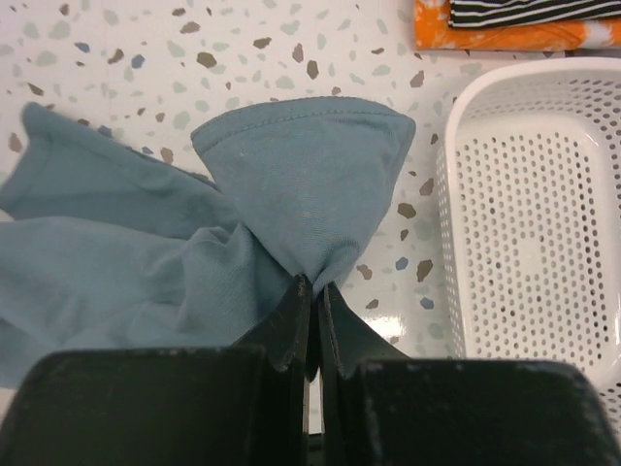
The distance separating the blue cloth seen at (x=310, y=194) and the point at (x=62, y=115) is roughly 38 cm.
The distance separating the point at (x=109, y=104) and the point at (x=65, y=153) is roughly 7 cm.
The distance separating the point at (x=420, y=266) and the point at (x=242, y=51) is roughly 30 cm.
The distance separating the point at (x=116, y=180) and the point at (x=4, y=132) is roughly 13 cm.
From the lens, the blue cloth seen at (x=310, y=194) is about 14 cm away.
